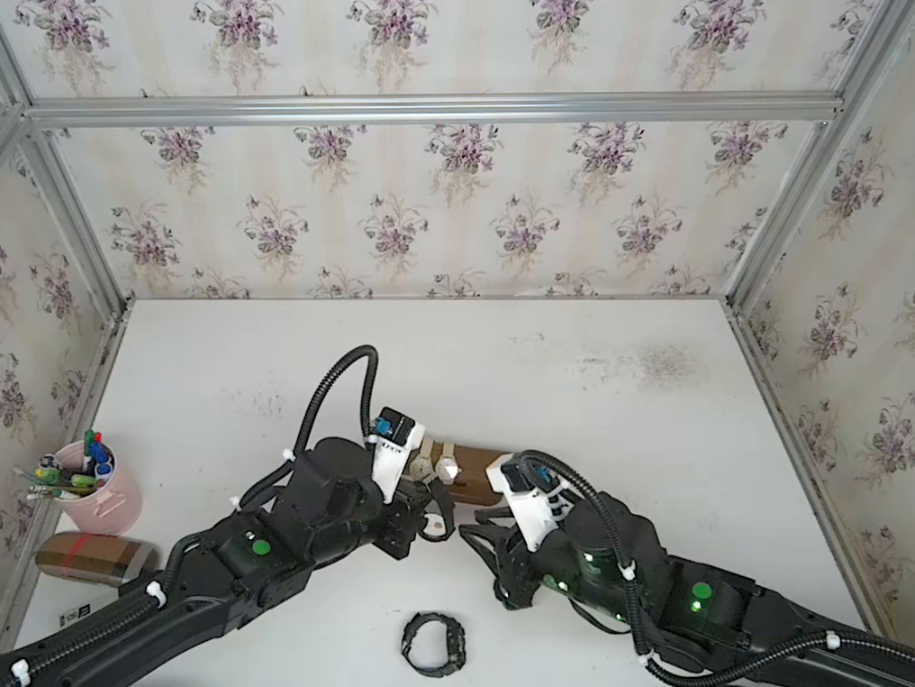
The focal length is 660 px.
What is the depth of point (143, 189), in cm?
107.7
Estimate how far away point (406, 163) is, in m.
1.061
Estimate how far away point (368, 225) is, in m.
1.145
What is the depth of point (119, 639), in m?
0.465
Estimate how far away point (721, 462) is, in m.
1.010
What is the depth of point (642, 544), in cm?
52.8
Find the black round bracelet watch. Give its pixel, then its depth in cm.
(457, 636), 79.8 cm
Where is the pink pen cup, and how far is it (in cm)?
(99, 496), 84.7 cm
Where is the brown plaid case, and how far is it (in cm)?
(86, 558), 87.1 cm
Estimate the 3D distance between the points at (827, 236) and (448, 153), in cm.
61.0
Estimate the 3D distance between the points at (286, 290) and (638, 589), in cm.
85.8
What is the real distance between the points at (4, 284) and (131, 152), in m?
0.273
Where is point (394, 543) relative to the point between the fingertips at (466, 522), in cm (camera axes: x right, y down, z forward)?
-7.9, 0.8, -5.4
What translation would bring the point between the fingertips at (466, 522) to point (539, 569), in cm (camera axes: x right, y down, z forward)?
6.2, 2.3, -9.4
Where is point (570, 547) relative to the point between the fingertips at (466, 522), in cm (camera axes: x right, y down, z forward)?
9.1, 0.0, -10.0
